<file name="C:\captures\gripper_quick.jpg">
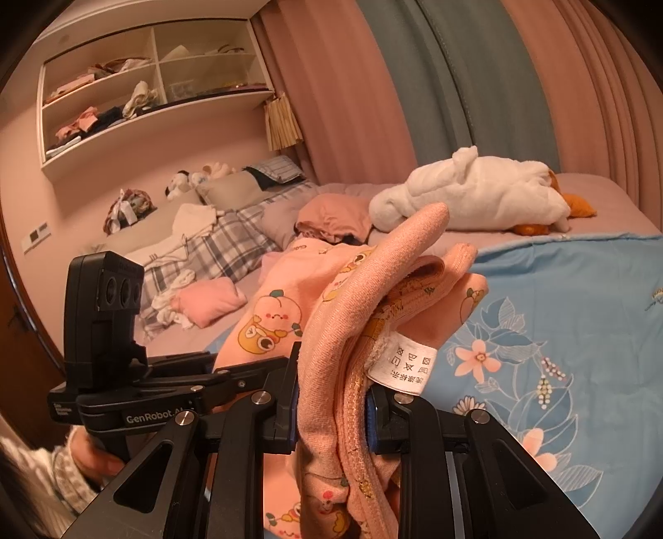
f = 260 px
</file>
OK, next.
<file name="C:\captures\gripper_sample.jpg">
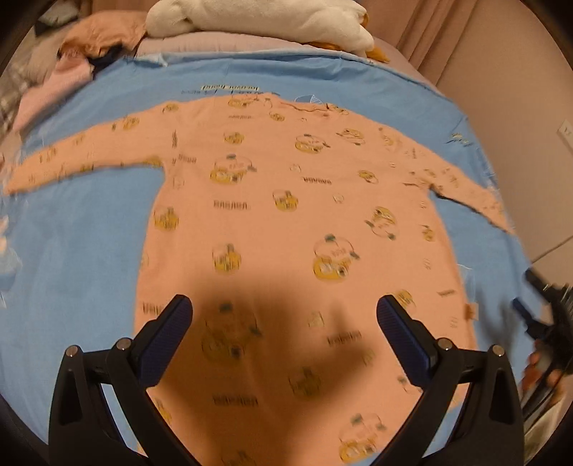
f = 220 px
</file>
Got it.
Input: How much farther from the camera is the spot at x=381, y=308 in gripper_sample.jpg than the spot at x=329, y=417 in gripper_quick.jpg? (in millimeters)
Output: 21 mm
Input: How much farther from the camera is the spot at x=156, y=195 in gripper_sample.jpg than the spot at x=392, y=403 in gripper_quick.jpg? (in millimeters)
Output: 107 mm
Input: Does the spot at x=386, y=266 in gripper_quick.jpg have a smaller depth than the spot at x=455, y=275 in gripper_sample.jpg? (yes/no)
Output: yes
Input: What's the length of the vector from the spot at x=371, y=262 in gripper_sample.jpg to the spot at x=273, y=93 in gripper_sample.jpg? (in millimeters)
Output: 321 mm
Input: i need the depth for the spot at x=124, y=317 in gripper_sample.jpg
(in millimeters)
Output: 127 mm
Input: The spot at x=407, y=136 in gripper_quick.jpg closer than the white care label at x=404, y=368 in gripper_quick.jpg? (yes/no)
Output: no
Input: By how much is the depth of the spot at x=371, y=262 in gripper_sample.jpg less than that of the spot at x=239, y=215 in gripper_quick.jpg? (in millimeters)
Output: 1044 mm
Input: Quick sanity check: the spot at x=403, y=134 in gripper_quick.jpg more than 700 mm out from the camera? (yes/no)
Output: yes
